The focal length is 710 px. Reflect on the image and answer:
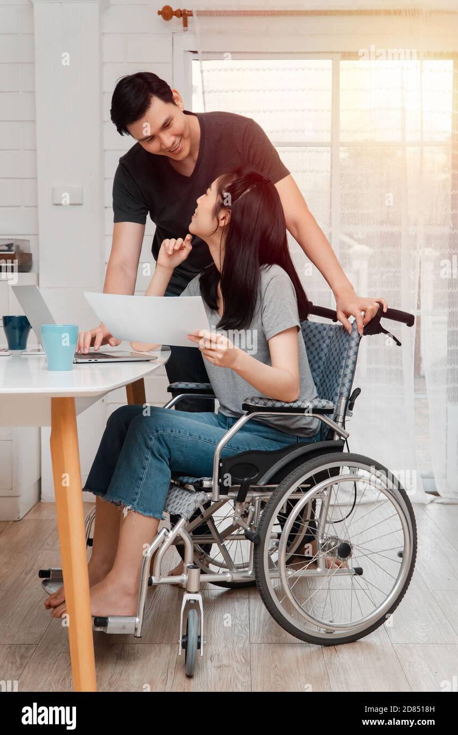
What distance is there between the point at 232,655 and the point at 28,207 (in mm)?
2123

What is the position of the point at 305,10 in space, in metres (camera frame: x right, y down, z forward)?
(0.31, -1.47, 2.93)

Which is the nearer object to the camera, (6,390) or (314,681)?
(6,390)

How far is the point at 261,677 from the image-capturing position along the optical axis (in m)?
1.56

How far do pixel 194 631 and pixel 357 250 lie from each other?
1.94 m

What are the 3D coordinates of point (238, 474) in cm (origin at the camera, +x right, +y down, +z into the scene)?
(2, 24, 157)

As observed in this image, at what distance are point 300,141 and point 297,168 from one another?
0.11m

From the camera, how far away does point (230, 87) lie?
2946mm

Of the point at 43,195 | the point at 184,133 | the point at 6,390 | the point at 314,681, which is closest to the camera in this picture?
the point at 6,390

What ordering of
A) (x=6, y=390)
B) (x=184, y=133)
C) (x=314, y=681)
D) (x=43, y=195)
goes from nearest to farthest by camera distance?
(x=6, y=390) < (x=314, y=681) < (x=184, y=133) < (x=43, y=195)

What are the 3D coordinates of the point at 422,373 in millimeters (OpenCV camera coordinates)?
(840, 27, 3089)

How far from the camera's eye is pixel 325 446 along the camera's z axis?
163cm

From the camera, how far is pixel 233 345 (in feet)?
5.06

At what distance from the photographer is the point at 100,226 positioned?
2.99 m

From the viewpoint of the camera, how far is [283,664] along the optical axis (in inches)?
63.6

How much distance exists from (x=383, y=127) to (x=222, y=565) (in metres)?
2.01

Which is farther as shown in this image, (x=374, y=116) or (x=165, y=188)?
(x=374, y=116)

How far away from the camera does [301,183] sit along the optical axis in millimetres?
3031

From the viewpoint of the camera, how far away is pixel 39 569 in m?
2.23

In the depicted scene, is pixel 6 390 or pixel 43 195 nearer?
pixel 6 390

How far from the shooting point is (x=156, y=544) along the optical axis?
4.89ft

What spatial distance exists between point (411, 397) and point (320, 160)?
3.55ft

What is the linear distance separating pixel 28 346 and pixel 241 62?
1.69 metres
